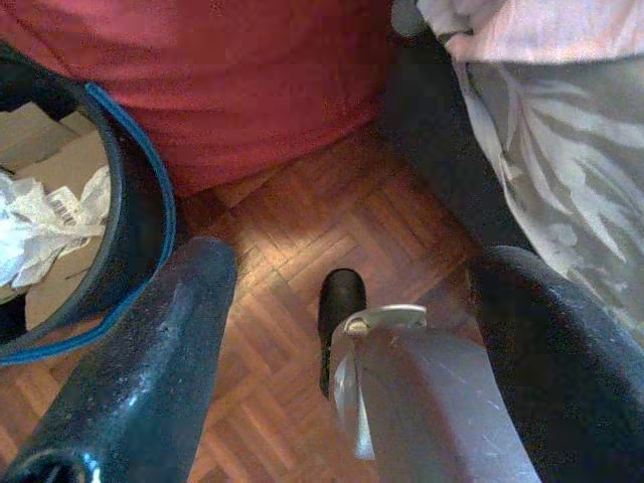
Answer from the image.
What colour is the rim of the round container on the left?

The rim of the container is blue.

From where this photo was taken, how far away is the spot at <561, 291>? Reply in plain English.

The spot at <561, 291> appears at a camera distance of 7.2 cm.

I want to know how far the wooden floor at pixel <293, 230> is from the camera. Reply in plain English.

The range from the camera to the wooden floor at pixel <293, 230> is 63.5 cm.

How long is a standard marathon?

About 42.2 kilometres.

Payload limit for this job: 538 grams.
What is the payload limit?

538 grams.

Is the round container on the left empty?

No, it has cardboard and crumpled white material in it.

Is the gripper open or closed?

The gripper is open.

